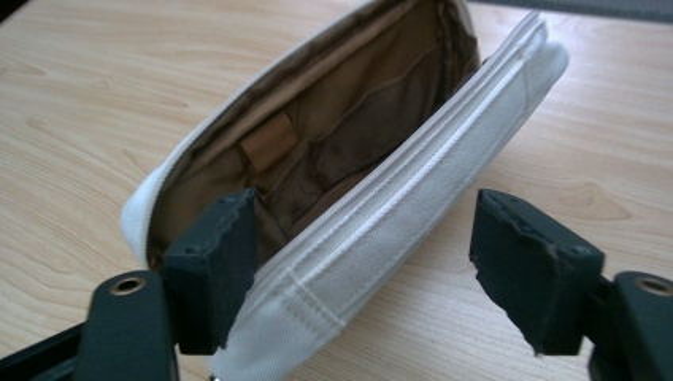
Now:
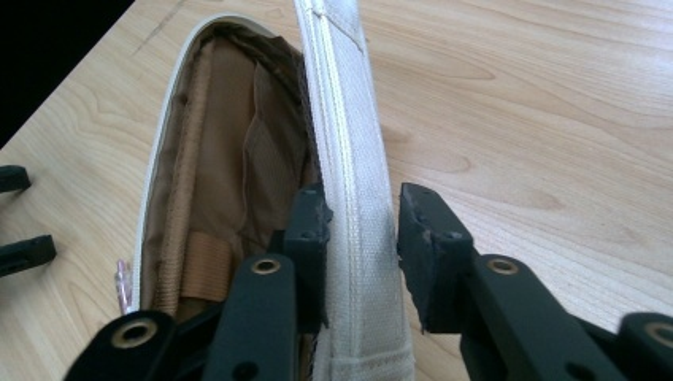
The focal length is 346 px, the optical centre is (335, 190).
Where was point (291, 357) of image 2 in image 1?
on the gripper
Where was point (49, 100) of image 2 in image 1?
out of view
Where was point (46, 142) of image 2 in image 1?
out of view
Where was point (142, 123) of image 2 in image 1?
out of view
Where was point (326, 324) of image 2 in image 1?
moved
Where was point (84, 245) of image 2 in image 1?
out of view
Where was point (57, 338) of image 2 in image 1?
out of view
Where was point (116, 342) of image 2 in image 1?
on the gripper
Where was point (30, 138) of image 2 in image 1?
out of view
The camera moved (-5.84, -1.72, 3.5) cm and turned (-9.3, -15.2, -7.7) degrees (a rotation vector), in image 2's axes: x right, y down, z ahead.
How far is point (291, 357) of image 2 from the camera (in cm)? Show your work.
Same point in image 1: it moves with the camera, so can't triangulate
Estimated depth ~ 4.9 cm
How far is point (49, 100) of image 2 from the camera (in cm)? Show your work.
Same point in image 1: out of view, so can't triangulate
Estimated depth ~ 37.1 cm
